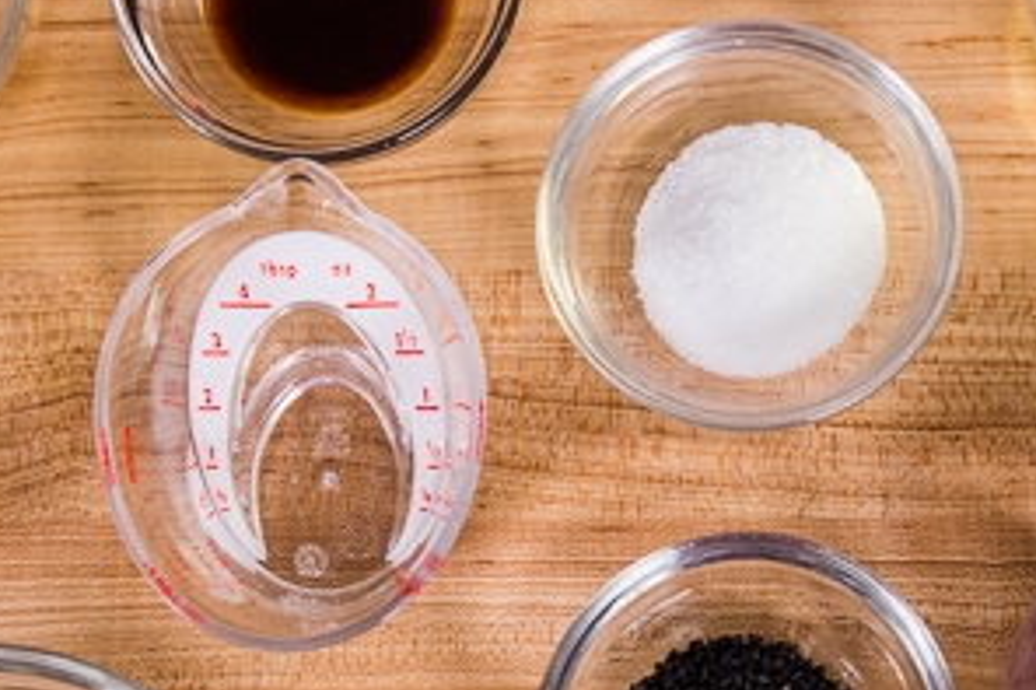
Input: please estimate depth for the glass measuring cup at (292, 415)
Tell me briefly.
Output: Maybe 19.5in.
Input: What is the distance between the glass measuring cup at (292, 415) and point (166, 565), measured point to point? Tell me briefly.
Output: Somewhere around 1.5in.
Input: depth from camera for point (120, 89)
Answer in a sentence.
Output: That's 19.2in.
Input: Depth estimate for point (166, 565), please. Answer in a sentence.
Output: Point (166, 565) sits about 18.7in away.
